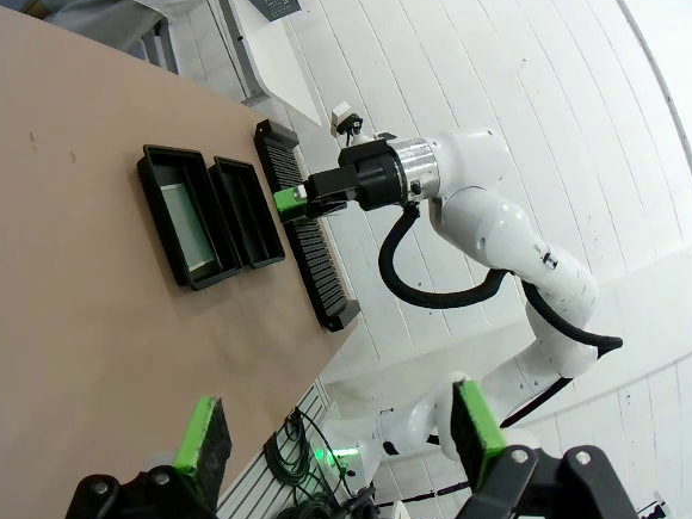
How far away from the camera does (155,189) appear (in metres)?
0.481

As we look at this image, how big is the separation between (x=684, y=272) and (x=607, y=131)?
2.549ft

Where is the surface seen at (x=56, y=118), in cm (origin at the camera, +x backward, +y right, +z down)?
(-37.0, -30.8, -15.0)

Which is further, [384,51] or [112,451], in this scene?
[384,51]

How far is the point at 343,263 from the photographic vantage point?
2.162 metres

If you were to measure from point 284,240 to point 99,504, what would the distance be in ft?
2.642

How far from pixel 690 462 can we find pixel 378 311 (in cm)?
201.9

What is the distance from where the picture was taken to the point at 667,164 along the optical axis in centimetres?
164.0

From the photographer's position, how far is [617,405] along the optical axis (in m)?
1.778

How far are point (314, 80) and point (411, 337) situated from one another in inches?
55.53

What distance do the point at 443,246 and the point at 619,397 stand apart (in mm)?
1200

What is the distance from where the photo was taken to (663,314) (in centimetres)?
166.3

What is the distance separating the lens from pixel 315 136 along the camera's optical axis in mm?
2122

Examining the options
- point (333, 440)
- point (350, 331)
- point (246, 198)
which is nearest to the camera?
point (246, 198)

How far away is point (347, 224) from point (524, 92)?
1094 millimetres

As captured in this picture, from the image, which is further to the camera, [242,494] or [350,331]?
[350,331]

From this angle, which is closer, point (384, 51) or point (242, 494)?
point (242, 494)

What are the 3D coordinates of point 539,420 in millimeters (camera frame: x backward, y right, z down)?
(-1903, 966, 803)

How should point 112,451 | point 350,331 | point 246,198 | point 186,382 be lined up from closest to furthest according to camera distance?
point 112,451, point 186,382, point 246,198, point 350,331

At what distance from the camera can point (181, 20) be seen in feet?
7.456

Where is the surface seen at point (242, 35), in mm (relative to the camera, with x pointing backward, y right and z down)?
(-1122, -303, -655)

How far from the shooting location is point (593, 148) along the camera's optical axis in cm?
176.0

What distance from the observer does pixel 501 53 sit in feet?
6.075
